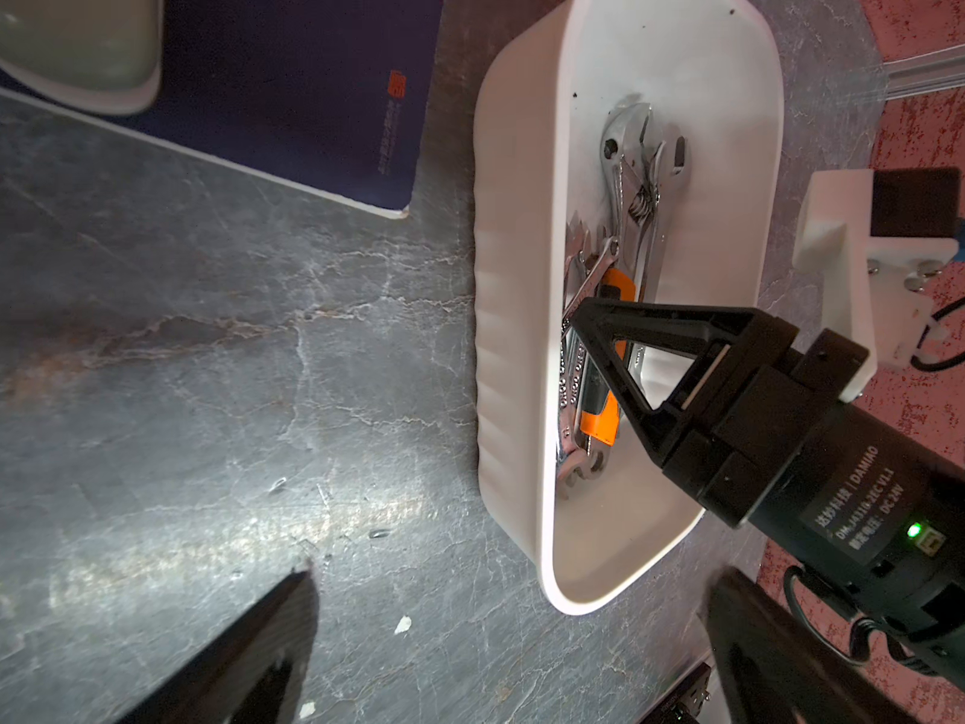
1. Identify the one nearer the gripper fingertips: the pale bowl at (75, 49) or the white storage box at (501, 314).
the white storage box
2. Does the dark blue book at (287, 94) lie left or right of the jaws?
left
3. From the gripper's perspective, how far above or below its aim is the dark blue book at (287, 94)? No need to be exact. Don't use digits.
ninety-nine millimetres up
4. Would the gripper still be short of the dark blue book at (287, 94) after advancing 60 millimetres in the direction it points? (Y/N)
Y
